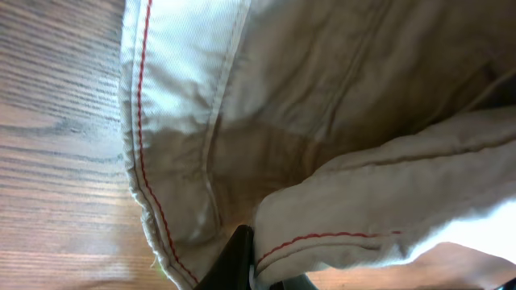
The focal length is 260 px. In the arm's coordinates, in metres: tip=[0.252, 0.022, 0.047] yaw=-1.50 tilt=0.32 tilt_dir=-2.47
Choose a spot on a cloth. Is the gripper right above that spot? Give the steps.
Cloth: pixel (305, 135)
Where the gripper would land: (238, 144)
Error right in the image ~ 0.035 m
Error up in the image ~ 0.002 m
Image right, in the arm's axes = (cos(yaw), sin(yaw)) = (cos(-1.50), sin(-1.50)) = (0.071, -0.997)
Image up, in the arm's axes = (-sin(yaw), cos(yaw)) = (0.997, 0.071)
Move = error right * image right + error up * image up = 0.035 * (0.071, -0.997) + 0.002 * (0.997, 0.071) = (0.004, -0.035) m
New position = tip + move = (0.252, 0.022) + (0.004, -0.035) = (0.256, -0.013) m
Length of the move = sqrt(0.004**2 + (-0.035)**2) = 0.035 m
Lined up (within 0.02 m)? 0.035 >= 0.02, so no
